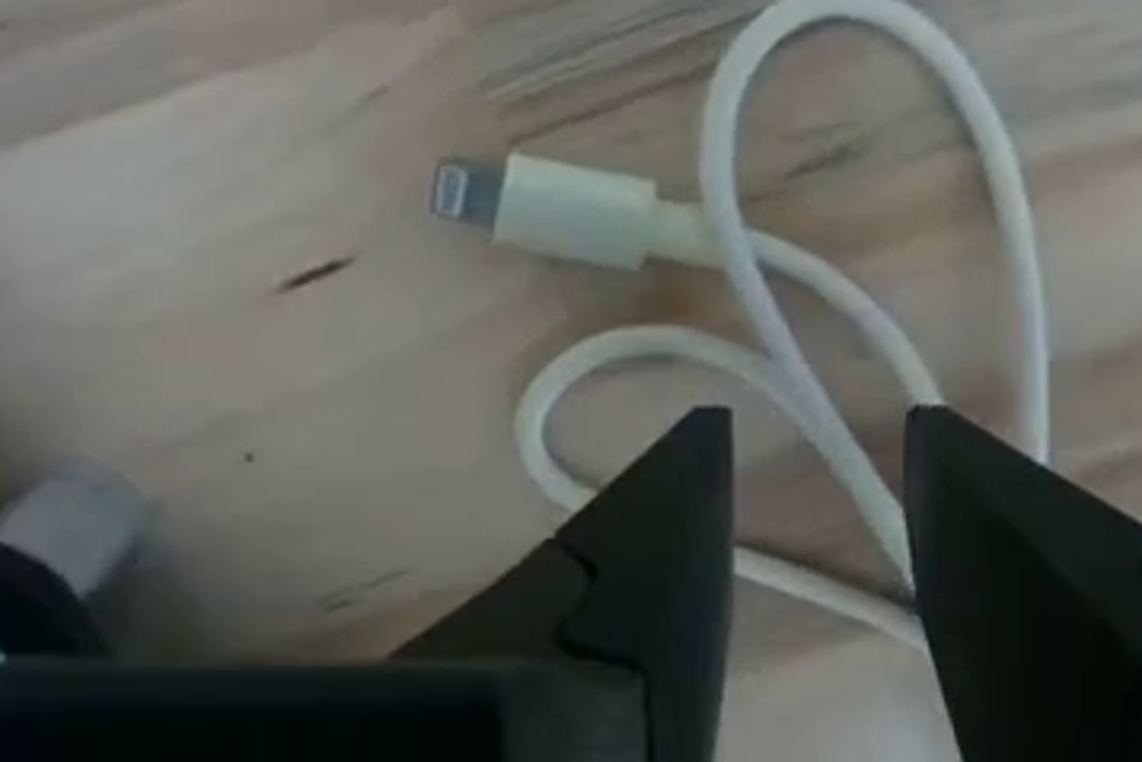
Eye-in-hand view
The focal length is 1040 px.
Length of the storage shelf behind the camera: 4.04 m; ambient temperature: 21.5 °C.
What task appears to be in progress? Possibly picking up the cable.
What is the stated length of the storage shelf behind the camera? 4.04 m
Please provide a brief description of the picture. A white cable with a small metal-tipped connector lies in loose loops on a light wooden surface, with the dark jaws of a gripper in the foreground.
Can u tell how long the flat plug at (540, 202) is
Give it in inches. 1.2
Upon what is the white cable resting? The white cable is resting on a wooden surface.
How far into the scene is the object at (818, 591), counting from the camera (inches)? 4.9
